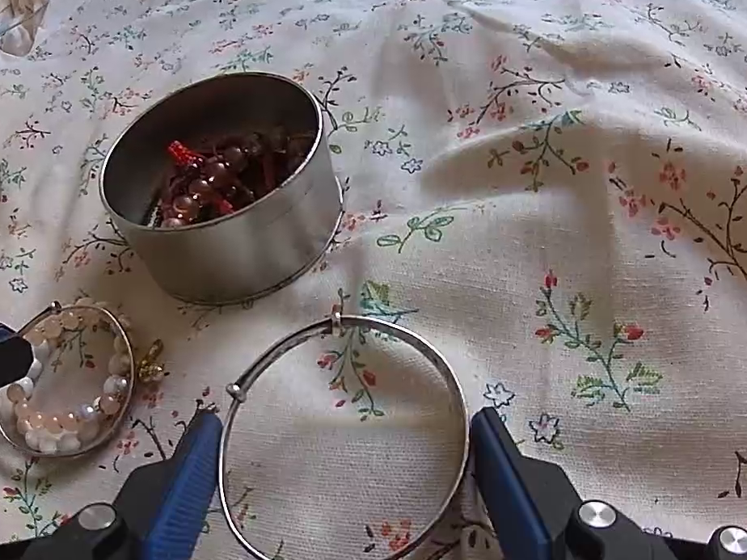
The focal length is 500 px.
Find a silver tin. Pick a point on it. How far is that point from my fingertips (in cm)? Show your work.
Where the fingertips would meet: pixel (350, 435), depth: about 12.9 cm
Silver tin: pixel (242, 256), depth: about 18.2 cm
Forward = object depth - fingertip depth = 18.2 - 12.9 = 5.3 cm
Right of the fingertips: about -3.9 cm
Down from the fingertips: about -5.2 cm
Straight-line distance = sqrt(forward^2 + right^2 + down^2) = sqrt(5.3^2 + (-3.9)^2 + (-5.2)^2) = 8.4 cm
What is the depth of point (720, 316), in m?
0.124
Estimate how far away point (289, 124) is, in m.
0.213
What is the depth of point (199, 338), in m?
0.188
